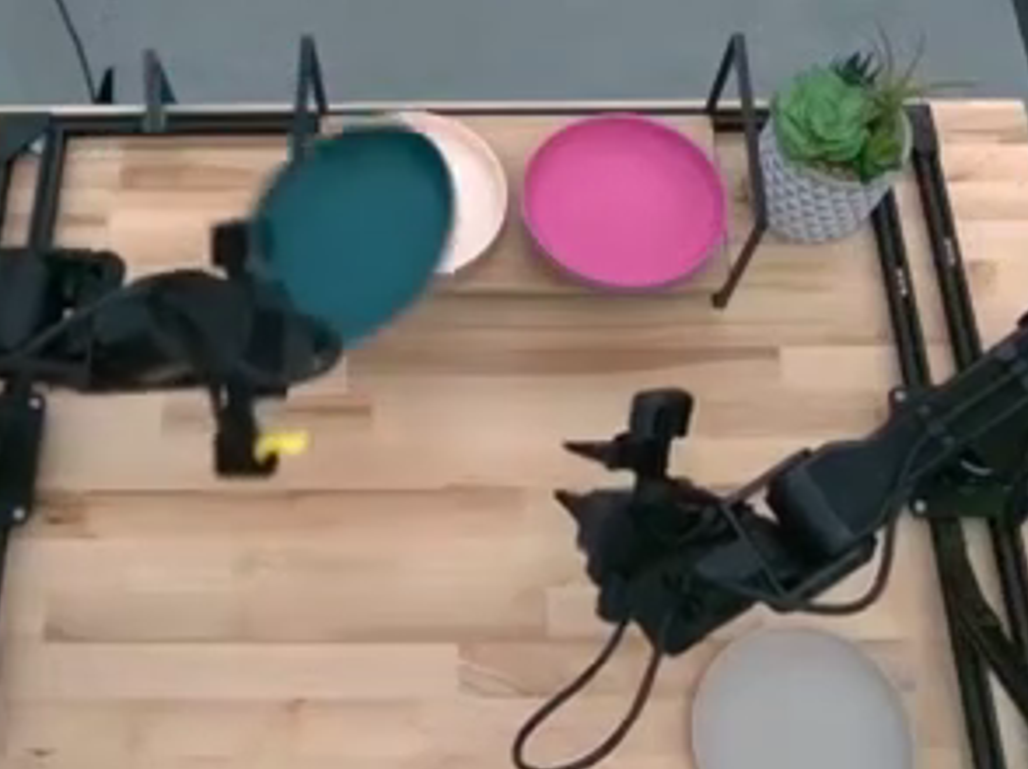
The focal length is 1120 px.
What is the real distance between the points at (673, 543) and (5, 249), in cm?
49.3
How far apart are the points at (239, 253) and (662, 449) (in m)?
0.344
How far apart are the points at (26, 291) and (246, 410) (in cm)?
18.4
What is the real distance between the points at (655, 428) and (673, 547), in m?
0.086
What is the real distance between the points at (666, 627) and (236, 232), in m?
0.392
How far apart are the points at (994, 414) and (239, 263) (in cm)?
49.4
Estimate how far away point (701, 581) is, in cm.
69.9
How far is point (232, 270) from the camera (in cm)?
78.7
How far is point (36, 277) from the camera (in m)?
0.664
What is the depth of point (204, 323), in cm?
65.1
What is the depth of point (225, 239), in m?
0.784
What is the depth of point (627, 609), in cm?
84.3
